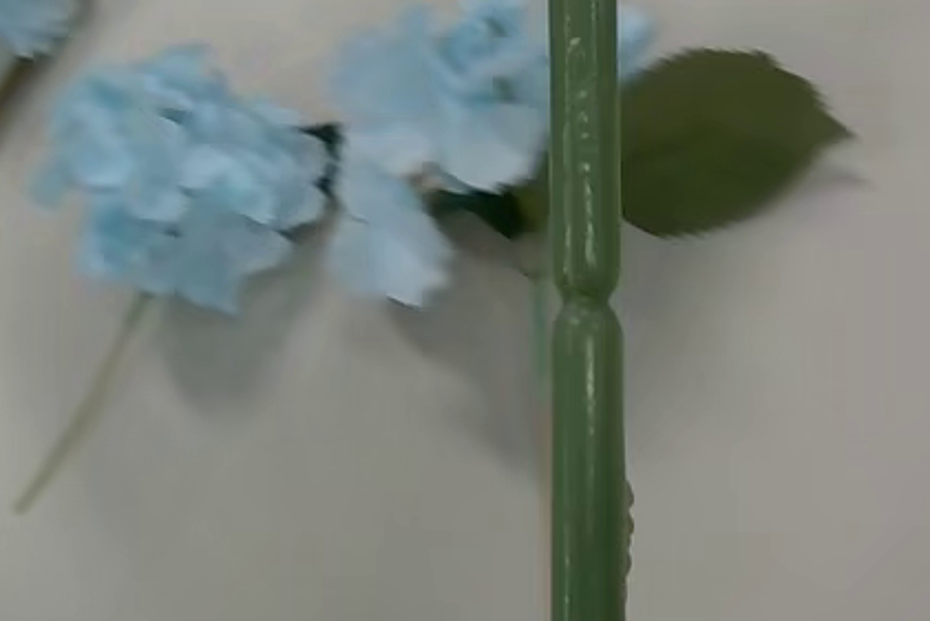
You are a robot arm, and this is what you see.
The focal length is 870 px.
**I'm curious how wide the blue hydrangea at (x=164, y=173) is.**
13.9 centimeters

